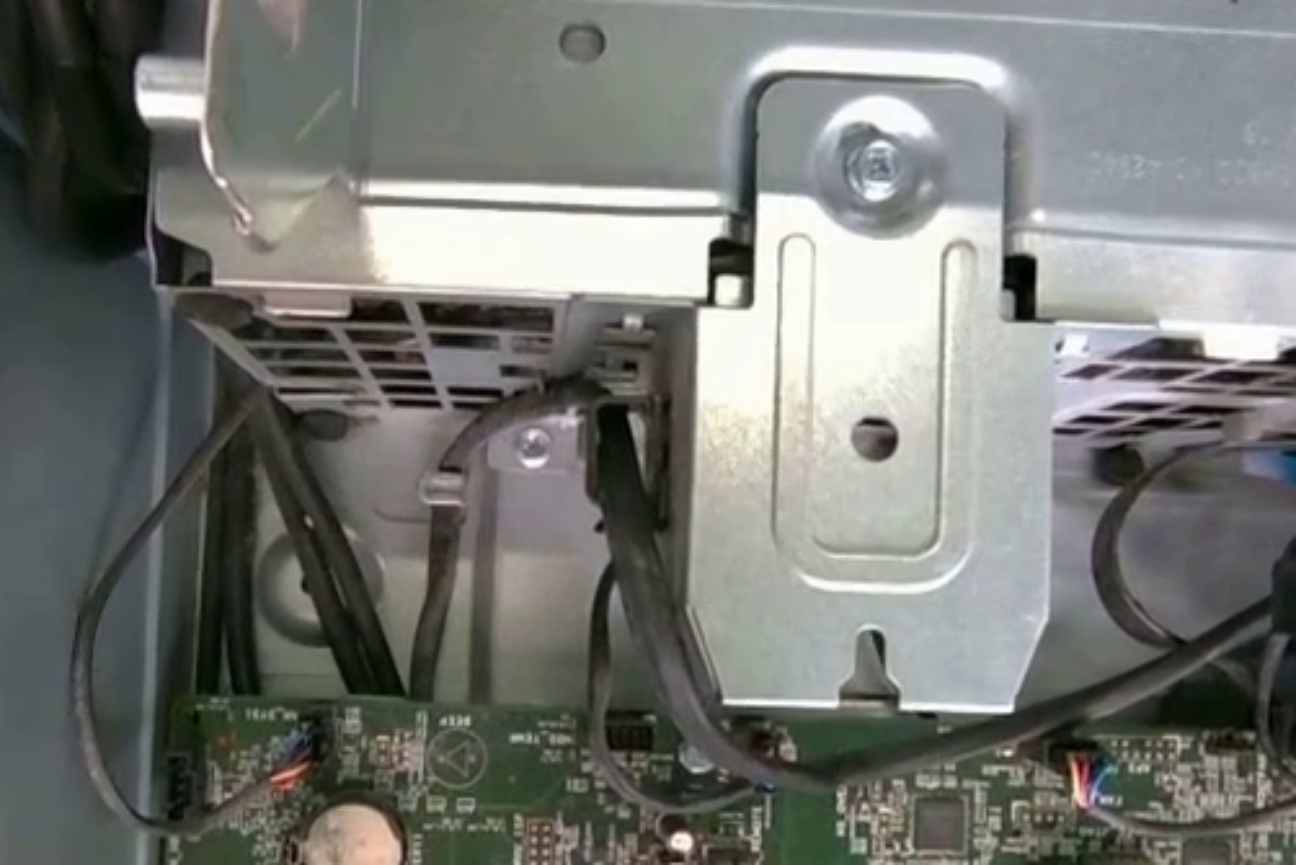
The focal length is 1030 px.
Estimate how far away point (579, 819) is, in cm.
21.4
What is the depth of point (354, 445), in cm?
23.4
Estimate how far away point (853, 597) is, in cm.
13.4
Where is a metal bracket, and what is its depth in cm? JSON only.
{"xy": [863, 414], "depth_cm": 13.5}
